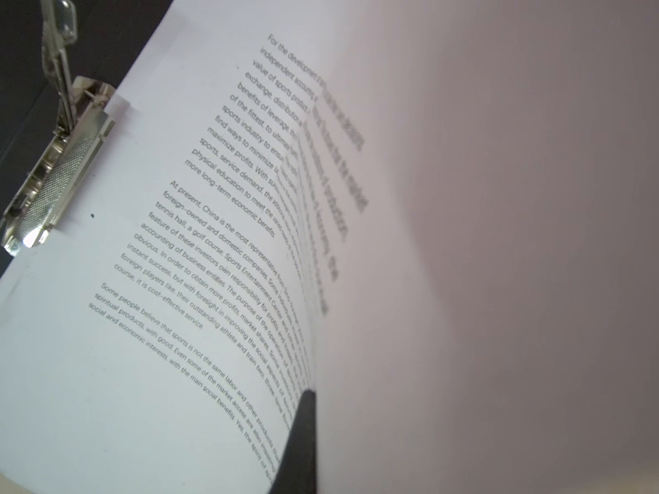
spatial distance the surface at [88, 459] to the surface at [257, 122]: 20 centimeters
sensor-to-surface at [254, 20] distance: 13 centimeters
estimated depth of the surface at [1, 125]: 13 centimeters
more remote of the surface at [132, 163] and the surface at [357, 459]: The surface at [132, 163]
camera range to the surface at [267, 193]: 14 centimeters
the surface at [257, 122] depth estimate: 14 centimeters
